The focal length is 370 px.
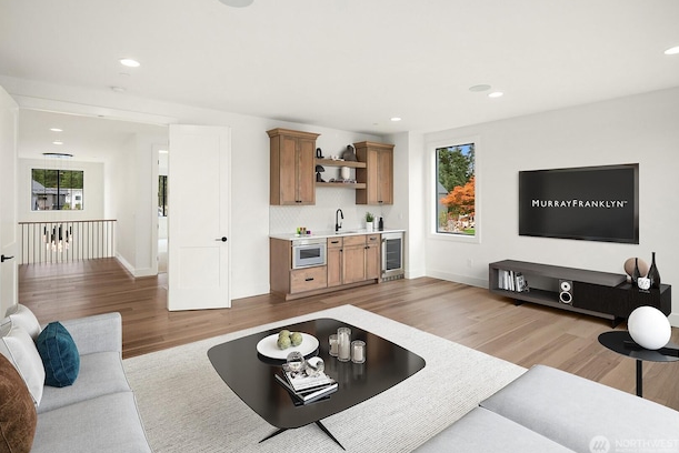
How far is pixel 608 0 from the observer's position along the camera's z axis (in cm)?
228

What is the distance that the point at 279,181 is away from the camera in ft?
17.4

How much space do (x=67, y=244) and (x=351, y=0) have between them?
9828 millimetres

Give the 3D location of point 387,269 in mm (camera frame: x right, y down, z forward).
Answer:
(832, 747, 6400)

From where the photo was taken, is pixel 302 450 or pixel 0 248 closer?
pixel 302 450

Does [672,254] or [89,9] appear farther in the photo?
[672,254]

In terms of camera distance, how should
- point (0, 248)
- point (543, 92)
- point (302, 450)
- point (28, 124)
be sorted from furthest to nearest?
point (28, 124)
point (543, 92)
point (0, 248)
point (302, 450)

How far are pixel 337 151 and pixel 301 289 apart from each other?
8.24ft

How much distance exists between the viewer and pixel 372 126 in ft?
19.7

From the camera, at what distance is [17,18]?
2475 millimetres

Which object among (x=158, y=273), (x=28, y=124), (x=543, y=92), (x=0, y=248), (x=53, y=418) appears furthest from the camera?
(x=158, y=273)

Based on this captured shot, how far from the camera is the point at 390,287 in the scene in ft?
19.6

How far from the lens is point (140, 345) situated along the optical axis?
349 centimetres

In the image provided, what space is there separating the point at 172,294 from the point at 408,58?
3842 millimetres

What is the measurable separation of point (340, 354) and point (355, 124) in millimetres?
4393

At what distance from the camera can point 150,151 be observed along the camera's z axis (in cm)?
685

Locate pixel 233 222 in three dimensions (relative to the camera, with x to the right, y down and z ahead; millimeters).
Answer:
(-1502, -56, 5179)

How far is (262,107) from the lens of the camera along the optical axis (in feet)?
15.7

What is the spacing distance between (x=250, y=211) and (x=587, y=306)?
446cm

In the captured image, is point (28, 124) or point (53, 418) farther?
point (28, 124)

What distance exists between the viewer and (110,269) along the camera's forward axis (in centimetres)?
766

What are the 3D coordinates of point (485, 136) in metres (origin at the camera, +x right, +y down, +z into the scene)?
(2.27, -1.42, 5.74)

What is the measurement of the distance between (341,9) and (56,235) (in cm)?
1022
